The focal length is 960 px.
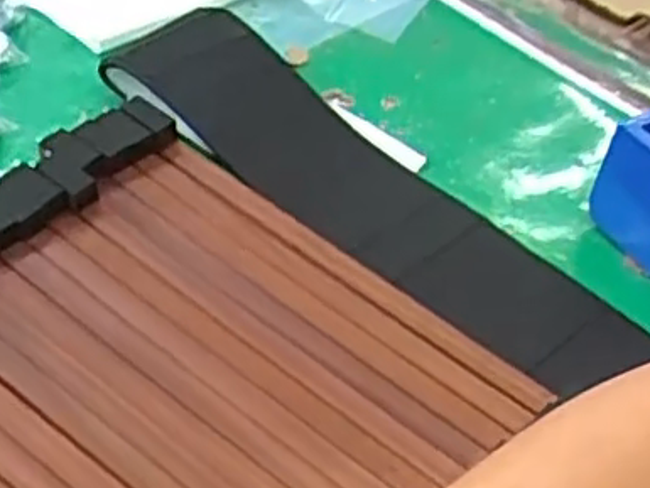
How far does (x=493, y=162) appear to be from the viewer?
66.3cm

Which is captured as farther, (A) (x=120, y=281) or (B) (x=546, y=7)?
(B) (x=546, y=7)

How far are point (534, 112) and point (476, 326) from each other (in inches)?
9.34

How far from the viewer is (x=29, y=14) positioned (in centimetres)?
76.6

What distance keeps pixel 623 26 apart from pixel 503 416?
0.439m

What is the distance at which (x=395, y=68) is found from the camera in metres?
0.739

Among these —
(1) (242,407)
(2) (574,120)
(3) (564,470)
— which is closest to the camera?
(3) (564,470)

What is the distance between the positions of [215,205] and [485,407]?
0.618 feet

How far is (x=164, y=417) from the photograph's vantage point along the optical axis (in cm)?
44.2

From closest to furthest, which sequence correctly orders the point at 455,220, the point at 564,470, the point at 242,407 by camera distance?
the point at 564,470, the point at 242,407, the point at 455,220

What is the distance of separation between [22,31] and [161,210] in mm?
306

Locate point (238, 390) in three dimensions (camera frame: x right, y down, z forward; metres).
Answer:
(-0.041, 0.071, 0.456)

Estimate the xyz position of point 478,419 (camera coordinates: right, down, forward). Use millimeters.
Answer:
(73, 84, 449)

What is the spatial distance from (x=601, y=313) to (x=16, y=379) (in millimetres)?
319

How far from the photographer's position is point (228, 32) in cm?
68.9

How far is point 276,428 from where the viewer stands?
44.4 centimetres

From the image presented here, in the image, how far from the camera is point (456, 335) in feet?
1.606

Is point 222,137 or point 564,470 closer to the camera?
point 564,470

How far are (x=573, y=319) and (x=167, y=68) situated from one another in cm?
31.6

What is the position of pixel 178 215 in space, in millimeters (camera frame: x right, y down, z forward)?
(-80, -15, 526)

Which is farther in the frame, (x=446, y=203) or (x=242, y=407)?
(x=446, y=203)

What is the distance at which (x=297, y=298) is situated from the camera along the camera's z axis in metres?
0.495

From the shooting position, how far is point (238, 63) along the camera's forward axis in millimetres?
666
